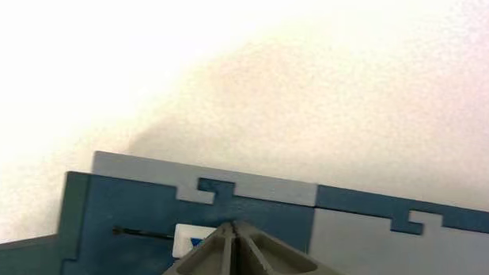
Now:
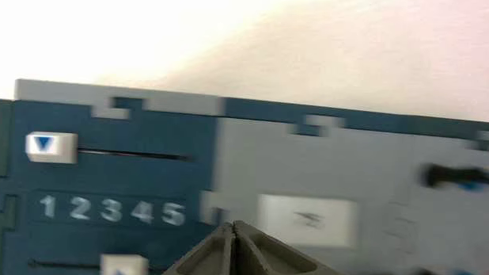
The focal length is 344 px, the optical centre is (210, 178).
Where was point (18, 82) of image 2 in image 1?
[96, 154]
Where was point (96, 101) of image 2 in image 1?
[181, 181]
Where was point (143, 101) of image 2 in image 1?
[234, 184]
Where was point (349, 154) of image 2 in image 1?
[450, 257]
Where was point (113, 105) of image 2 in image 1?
[199, 187]
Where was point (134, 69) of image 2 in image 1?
[196, 120]
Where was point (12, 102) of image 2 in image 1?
[88, 176]
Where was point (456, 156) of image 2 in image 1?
out of view
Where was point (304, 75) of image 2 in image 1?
[375, 139]
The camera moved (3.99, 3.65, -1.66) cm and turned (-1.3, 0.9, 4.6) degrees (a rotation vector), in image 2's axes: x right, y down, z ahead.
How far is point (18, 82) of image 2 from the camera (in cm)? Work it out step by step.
Match in image 1: (96, 154)
Lens distortion: small
Corrected for the turn = (96, 154) rotated by (1.3, -0.9, -4.6) degrees = (88, 156)
Parallax in y = 156 - 82 = 74 px
Pixels from centre = 156 - 178 = -22 px
Depth = (focal length * move down - pixels from centre * move ahead) / parallax = (344 * 3.65 - (-22) * (-1.66)) / 74 = (1255.6 - 36.52) / 74 = 1219.08 / 74 = 16.5 cm
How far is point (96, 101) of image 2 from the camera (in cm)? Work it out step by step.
Match in image 1: (181, 181)
Lens distortion: small
Corrected for the turn = (181, 181) rotated by (1.3, -0.9, -4.6) degrees = (176, 176)
Parallax in x = 176 - 96 = 80 px
Pixels from centre = 176 - 210 = -34 px
Depth = (focal length * move right - pixels from centre * move ahead) / parallax = (344 * 3.99 - (-34) * (-1.66)) / 80 = (1372.56 - 56.44) / 80 = 1316.12 / 80 = 16.5 cm
